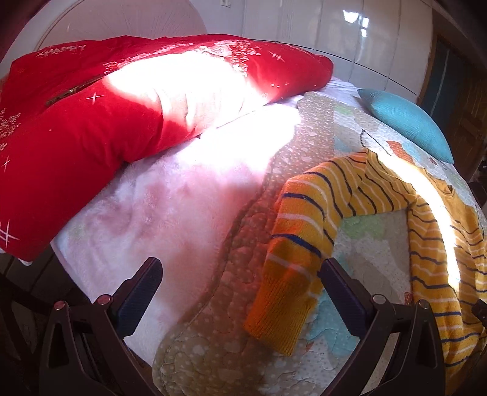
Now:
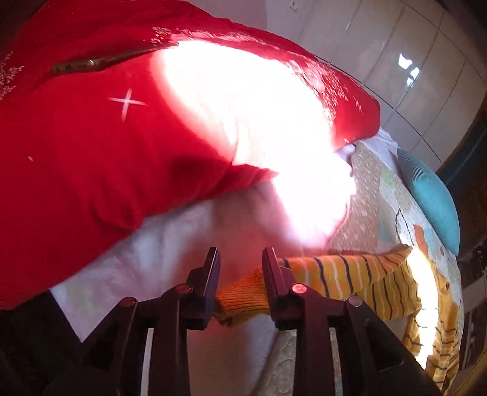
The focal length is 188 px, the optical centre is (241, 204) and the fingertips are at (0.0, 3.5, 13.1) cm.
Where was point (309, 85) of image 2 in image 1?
[215, 55]
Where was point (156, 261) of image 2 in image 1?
[130, 194]
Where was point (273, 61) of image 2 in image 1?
[186, 52]
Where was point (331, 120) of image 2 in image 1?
[244, 71]
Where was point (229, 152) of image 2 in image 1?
[153, 105]
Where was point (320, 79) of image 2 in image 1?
[227, 49]
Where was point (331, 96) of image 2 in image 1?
[239, 56]
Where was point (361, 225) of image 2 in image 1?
[310, 141]
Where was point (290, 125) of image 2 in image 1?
[201, 83]
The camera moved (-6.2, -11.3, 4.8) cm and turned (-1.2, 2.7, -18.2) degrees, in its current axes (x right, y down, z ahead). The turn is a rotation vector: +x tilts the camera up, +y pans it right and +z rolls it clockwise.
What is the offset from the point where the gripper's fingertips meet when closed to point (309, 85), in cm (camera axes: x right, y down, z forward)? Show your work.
In image 1: (215, 55)
Lens distortion: too large to triangulate
Depth: about 19.9 cm
Right of the camera: about 8.9 cm
Down from the camera: about -15.6 cm
From the fingertips = (right, down, depth) - fingertips = (8.9, -15.6, 19.9) - (0.0, 3.5, 13.1) = (8.9, -19.1, 6.8) cm
Between the fingers? no
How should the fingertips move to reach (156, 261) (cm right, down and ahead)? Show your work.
In image 1: (130, 194)
Lens distortion: too large to triangulate
Depth: about 15.2 cm
Right of the camera: about -7.7 cm
Down from the camera: about 5.2 cm
From the fingertips = (right, down, depth) - fingertips = (-7.7, 5.2, 15.2) - (0.0, 3.5, 13.1) = (-7.7, 1.7, 2.1) cm
Between the fingers? no
